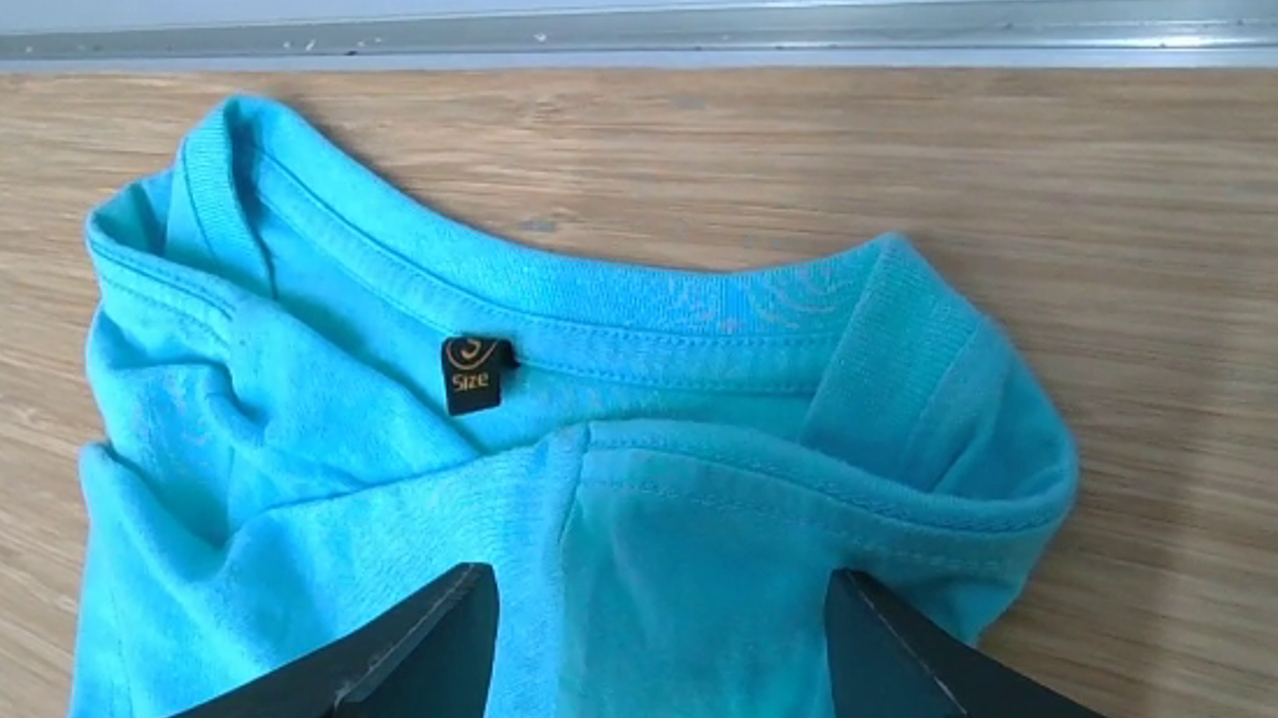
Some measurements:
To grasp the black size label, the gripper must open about one centimetre.
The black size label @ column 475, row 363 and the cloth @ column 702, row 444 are five centimetres apart.
